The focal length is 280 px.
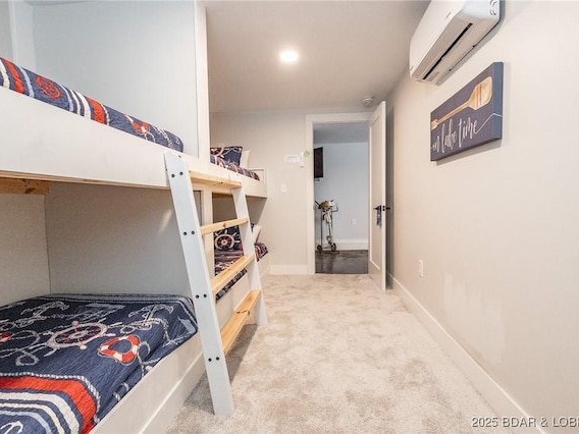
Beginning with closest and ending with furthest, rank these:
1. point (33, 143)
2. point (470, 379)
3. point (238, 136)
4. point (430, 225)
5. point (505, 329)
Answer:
1. point (33, 143)
2. point (505, 329)
3. point (470, 379)
4. point (430, 225)
5. point (238, 136)

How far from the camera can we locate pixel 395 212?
2677mm

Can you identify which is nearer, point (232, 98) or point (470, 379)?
point (470, 379)

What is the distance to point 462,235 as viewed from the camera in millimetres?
1424

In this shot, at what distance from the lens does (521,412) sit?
1.00 metres

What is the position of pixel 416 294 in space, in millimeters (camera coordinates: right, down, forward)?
(958, 587, 2099)

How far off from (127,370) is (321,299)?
1.81 metres

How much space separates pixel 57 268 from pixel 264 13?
1.82 metres

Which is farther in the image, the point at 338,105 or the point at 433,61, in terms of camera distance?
the point at 338,105

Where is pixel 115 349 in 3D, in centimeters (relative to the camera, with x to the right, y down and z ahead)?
(-55, 42, 89)

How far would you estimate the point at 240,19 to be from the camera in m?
1.67

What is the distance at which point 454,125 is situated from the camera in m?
1.41

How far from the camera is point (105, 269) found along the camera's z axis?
1468mm

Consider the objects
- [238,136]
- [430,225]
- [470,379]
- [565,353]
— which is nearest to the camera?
[565,353]

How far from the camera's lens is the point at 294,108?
3.27 metres

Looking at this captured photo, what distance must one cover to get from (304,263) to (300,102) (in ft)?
6.10

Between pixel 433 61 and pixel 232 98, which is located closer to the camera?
pixel 433 61

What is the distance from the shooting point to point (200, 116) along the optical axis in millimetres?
1511

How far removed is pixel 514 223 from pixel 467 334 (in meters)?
0.64

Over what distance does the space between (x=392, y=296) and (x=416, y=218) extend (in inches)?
31.8

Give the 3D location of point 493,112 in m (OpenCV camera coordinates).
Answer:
(0.80, -0.41, 1.09)

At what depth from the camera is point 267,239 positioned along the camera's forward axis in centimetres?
345

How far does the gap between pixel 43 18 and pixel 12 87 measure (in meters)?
1.36
